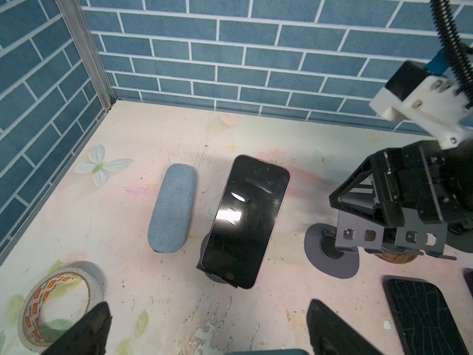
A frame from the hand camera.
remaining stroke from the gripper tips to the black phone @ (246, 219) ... 0.143 m.
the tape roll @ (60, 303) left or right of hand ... Left.
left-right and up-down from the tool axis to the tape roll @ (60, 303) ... 0.206 m to the left / 0.168 m down.
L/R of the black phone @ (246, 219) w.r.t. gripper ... Right.
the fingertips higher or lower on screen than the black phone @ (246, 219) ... Lower.
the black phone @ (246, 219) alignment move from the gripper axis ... 0.051 m to the right / 0.048 m down.
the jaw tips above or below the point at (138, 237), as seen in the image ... Below.
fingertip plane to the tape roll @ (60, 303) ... 0.129 m.
